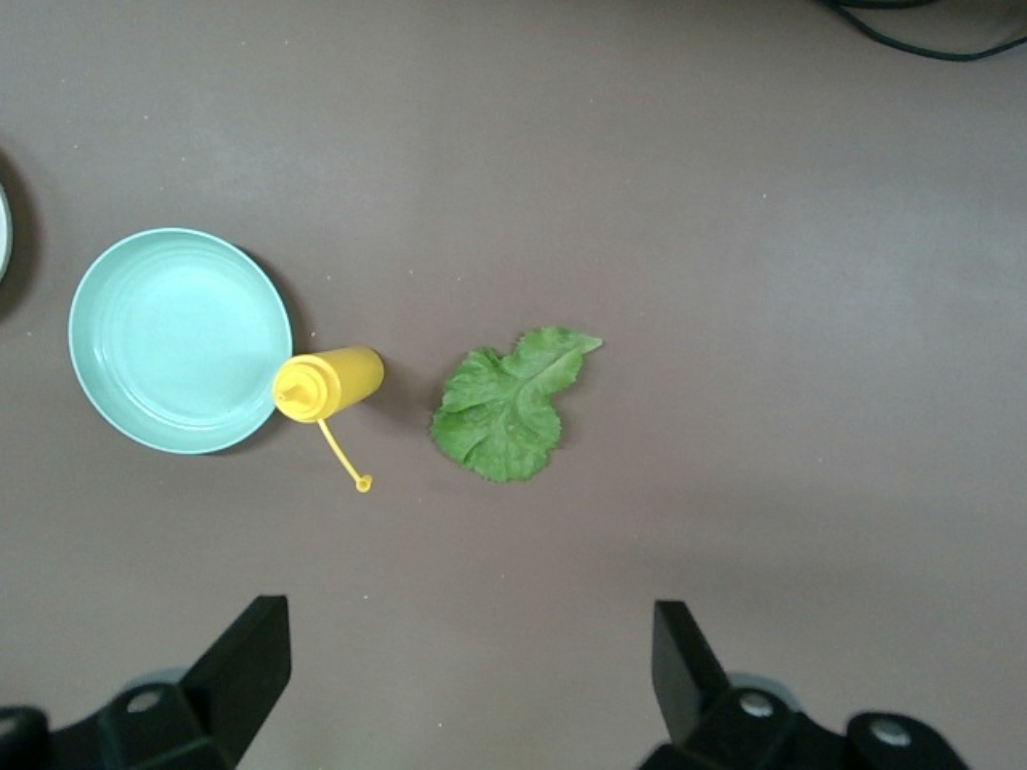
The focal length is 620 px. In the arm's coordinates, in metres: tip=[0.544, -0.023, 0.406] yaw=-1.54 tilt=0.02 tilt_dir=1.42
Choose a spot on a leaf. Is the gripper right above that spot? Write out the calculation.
Leaf: at (498, 421)
Where the gripper would land: (511, 405)
Gap right in the image ≈ -0.012 m
Gap up in the image ≈ -0.015 m
Image right, in the arm's axes = (cos(yaw), sin(yaw)) = (cos(-1.54), sin(-1.54)) = (0.031, -1.000)
Image up, in the arm's axes = (-sin(yaw), cos(yaw)) = (1.000, 0.031)
Move = gap right · image right + gap up · image up = -0.012 · (0.031, -1.000) + (-0.015) · (1.000, 0.031) = (-0.015, 0.012) m
New position = tip + move = (0.544, -0.023) + (-0.015, 0.012) = (0.529, -0.011) m
Distance to move = √((-0.015)² + 0.012²) = 0.019 m
Lined up (within 0.02 m)? 0.019 < 0.02, so yes
